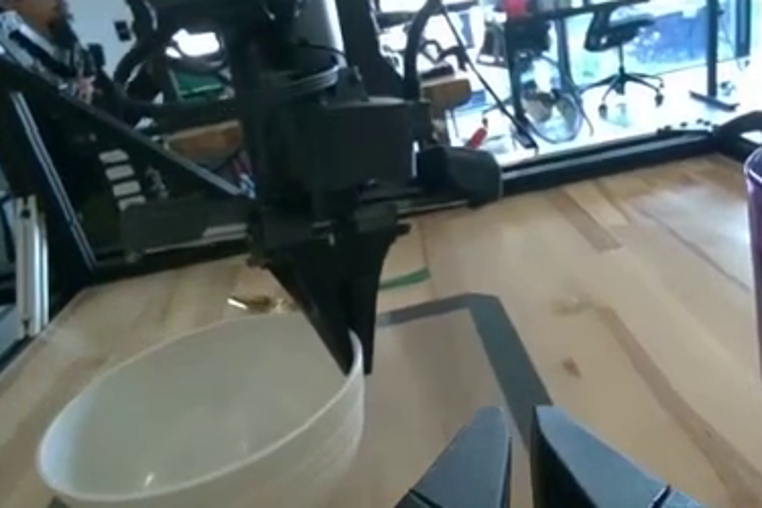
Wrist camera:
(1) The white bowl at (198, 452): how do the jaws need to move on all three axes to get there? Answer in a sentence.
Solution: The fingertips will meet the white bowl after a gripper-frame move of 6.2 inches left, 5.1 inches down and 8.4 inches forward.
